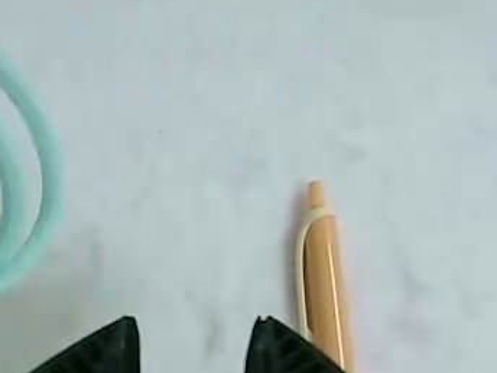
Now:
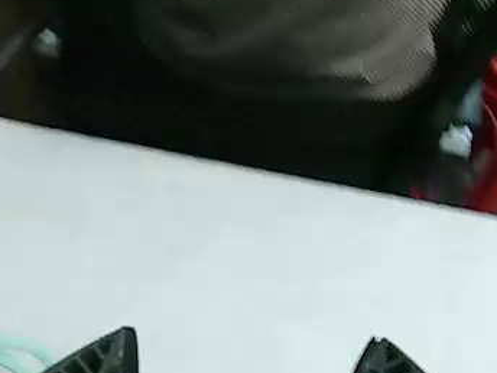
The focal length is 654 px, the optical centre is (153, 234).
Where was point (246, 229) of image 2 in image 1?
out of view
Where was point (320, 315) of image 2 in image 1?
[462, 70]
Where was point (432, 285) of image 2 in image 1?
out of view
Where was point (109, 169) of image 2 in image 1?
out of view
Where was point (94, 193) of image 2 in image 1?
out of view
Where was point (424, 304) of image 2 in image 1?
out of view
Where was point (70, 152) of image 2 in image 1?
out of view
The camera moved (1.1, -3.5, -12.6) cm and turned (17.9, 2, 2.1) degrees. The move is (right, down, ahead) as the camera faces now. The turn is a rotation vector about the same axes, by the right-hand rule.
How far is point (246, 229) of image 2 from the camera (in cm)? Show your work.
In image 1: out of view, so can't triangulate
Estimated depth ≈ 44.0 cm
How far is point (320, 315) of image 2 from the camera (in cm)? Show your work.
In image 1: (462, 70)
Lens distortion: small
Without the rotation = (462, 70) rotated by (-17.9, -2, -2.1) degrees = (423, 268)
Disparity in x = 423 - 320 = 103 px
Pixels from centre = 423 - 153 = 270 px
Depth = (focal length · move right - pixels from centre · move ahead) / disparity = (654 · 1.1 - 270 · (-12.6)) / 103 = (719.4 - (-3402)) / 103 = 4121.4 / 103 = 40.0 cm
